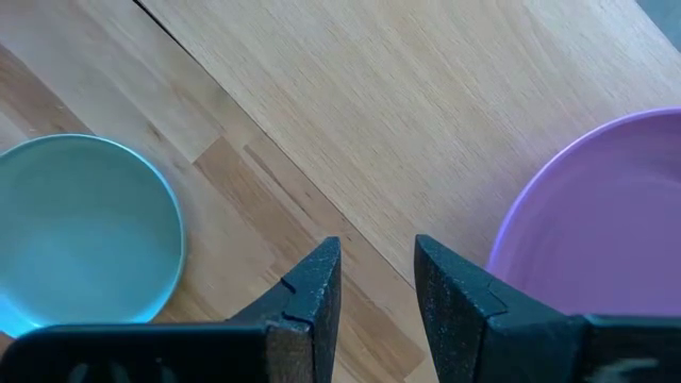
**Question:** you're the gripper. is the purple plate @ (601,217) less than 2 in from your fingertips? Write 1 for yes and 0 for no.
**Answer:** 0

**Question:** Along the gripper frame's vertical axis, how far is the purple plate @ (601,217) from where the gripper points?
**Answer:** down by 0.9 in

